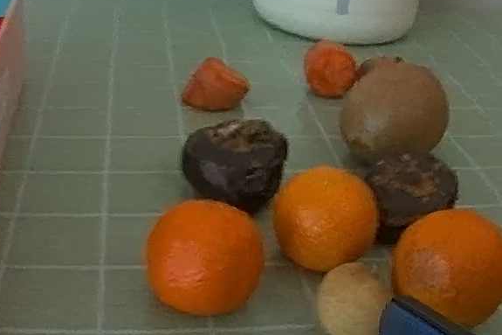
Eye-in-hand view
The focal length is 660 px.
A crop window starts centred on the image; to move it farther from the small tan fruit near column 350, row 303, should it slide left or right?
left

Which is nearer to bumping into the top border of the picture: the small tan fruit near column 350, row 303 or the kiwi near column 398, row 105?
the kiwi

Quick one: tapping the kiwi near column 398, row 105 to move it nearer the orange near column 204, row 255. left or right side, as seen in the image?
right

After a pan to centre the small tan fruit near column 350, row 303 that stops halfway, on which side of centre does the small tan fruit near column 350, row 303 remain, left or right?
right

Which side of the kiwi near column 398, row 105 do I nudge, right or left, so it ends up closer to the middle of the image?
right

